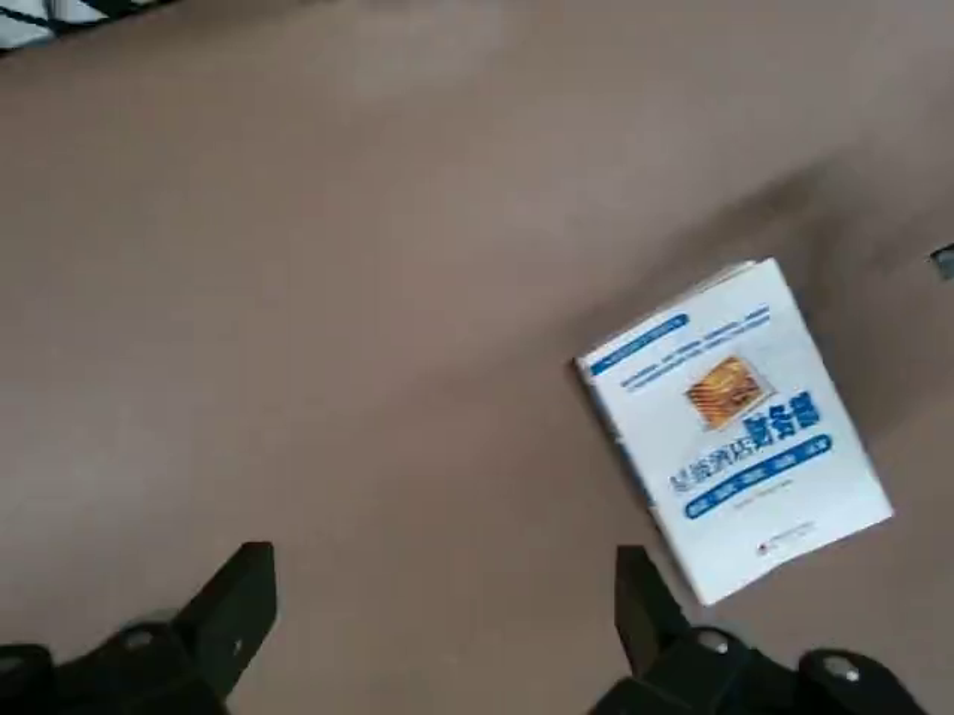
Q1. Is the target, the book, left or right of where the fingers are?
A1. right

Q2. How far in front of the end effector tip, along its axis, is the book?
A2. approx. 12.1 in

